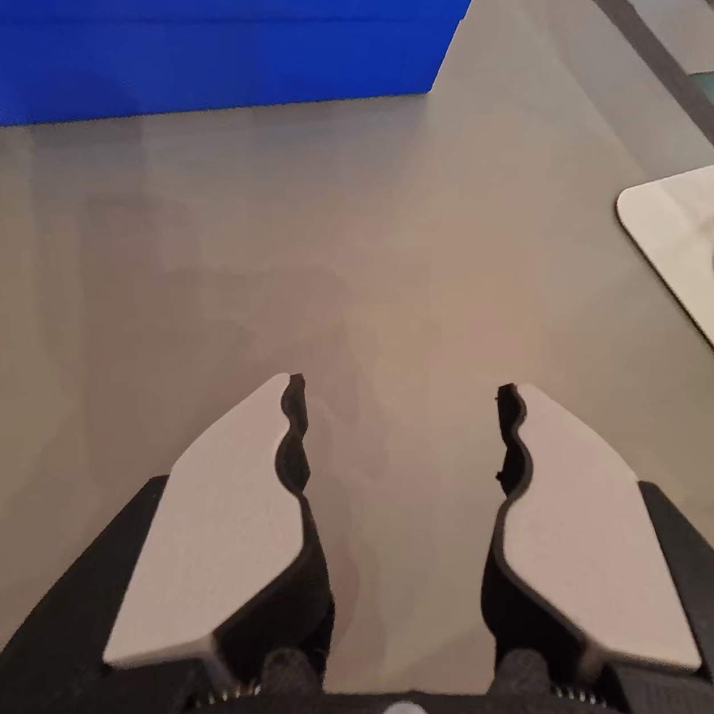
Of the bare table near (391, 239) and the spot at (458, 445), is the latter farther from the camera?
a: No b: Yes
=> a
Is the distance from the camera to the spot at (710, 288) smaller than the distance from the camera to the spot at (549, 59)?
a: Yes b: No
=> a
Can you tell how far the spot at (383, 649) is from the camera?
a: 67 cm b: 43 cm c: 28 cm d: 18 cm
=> d
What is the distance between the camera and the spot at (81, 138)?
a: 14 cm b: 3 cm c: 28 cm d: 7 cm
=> c
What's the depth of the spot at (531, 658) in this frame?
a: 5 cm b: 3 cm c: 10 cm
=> a
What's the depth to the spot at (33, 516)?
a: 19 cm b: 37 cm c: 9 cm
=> a
